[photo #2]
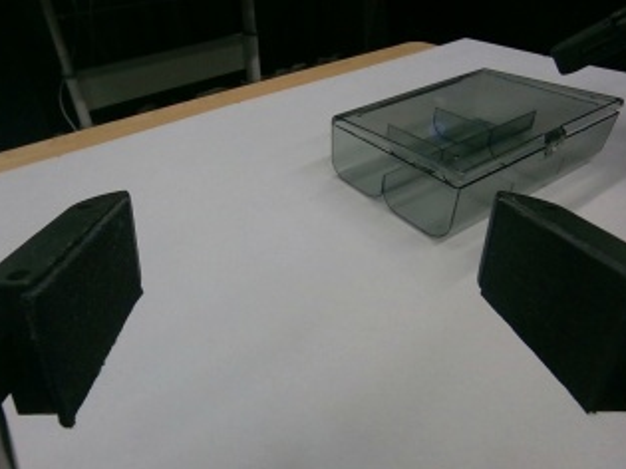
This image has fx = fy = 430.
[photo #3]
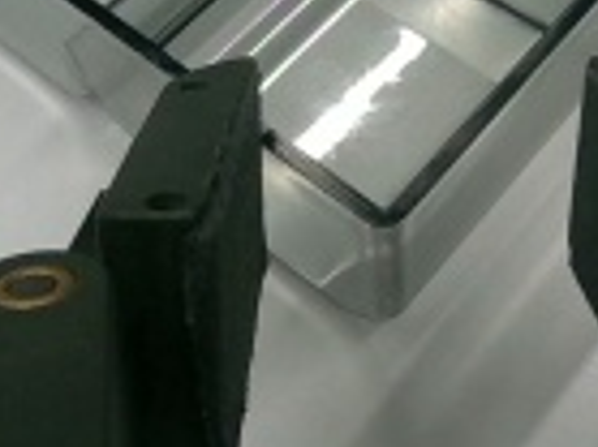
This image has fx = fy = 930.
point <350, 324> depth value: 13.9 centimeters
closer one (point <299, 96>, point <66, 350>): point <66, 350>
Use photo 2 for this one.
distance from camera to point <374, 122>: 36.0 centimeters
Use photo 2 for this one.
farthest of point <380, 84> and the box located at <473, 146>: point <380, 84>
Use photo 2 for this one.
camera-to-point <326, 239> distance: 29.6 centimeters
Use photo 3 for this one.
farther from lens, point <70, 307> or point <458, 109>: point <458, 109>
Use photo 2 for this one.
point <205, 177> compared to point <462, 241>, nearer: point <462, 241>
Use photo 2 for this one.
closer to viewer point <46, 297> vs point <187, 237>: point <46, 297>
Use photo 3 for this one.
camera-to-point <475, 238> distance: 14.3 centimeters
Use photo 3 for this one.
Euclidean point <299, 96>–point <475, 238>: 3.9 centimeters
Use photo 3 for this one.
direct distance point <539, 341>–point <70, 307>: 8.1 centimeters
